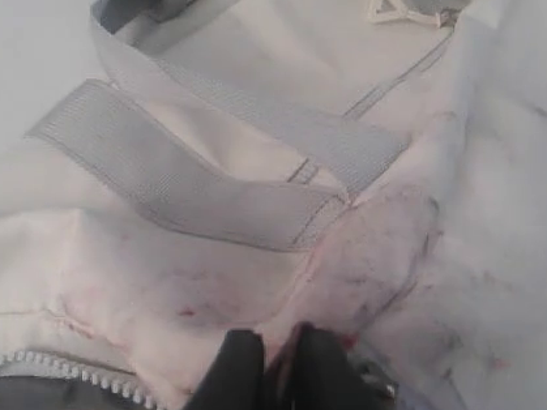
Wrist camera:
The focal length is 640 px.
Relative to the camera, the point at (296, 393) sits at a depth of 3.8 inches.
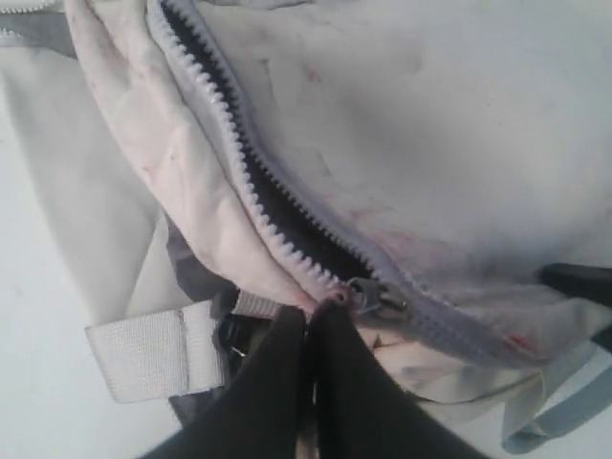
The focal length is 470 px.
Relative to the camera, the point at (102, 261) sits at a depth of 11.0 inches.
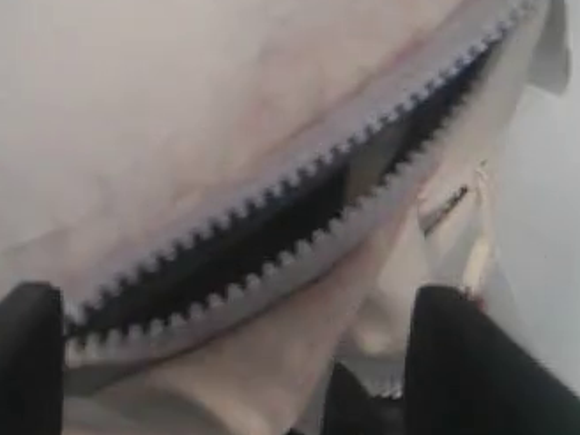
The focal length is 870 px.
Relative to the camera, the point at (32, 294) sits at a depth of 4.2 inches.
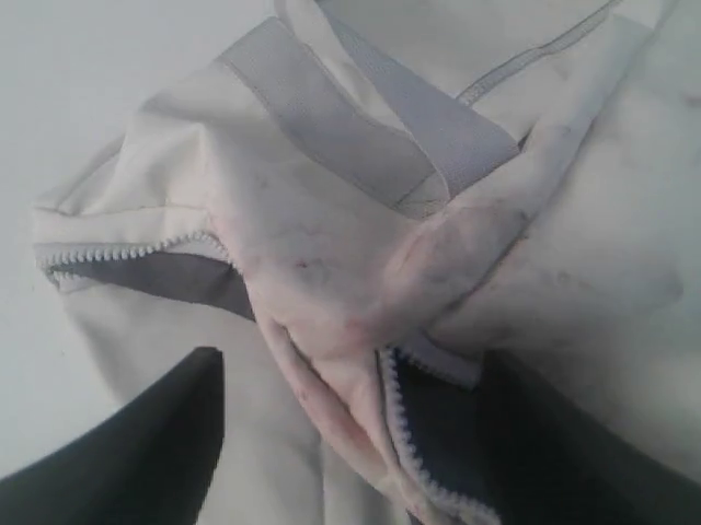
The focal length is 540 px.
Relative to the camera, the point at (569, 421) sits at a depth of 3.4 inches.
